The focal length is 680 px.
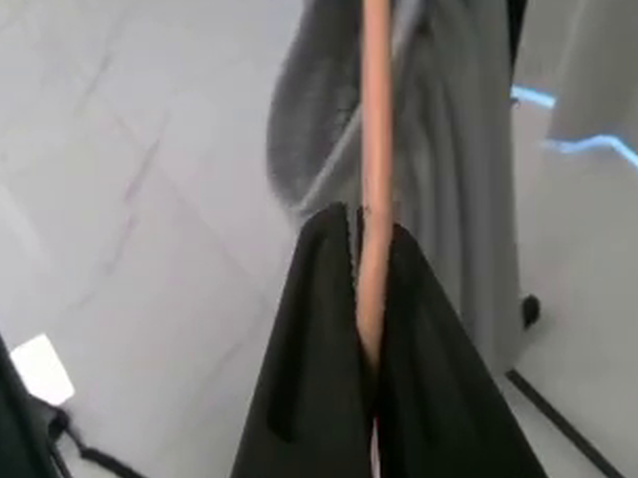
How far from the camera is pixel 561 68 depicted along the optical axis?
4.399ft

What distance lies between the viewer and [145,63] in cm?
174.2

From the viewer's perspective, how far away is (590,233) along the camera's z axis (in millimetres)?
1307

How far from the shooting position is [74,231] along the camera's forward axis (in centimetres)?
143.7

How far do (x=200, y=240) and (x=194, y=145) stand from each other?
27.5 cm

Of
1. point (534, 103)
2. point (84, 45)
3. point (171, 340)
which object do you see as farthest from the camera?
point (84, 45)

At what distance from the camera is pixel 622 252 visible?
1.27 meters

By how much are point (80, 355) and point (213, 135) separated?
0.59 metres

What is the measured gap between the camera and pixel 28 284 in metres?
1.37

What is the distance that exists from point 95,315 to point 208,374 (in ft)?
0.90

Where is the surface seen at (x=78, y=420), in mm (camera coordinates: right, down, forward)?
(-421, 318, 1164)

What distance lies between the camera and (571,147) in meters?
1.43

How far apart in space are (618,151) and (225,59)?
937 millimetres

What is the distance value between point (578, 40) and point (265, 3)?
866 millimetres

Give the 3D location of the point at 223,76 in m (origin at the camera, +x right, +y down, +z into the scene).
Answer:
(-0.238, -0.399, 1.674)

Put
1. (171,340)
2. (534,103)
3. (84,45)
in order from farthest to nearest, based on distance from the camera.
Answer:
(84,45) > (534,103) > (171,340)

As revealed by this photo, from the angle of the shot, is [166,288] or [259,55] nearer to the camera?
[166,288]

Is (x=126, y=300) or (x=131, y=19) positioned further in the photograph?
(x=131, y=19)

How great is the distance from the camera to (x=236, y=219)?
55.62 inches

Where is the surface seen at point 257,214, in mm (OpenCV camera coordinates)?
(-132, -49, 1416)

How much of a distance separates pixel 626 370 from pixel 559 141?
1.709 feet

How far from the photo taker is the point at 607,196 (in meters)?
1.36

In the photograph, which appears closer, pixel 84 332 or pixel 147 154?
pixel 84 332
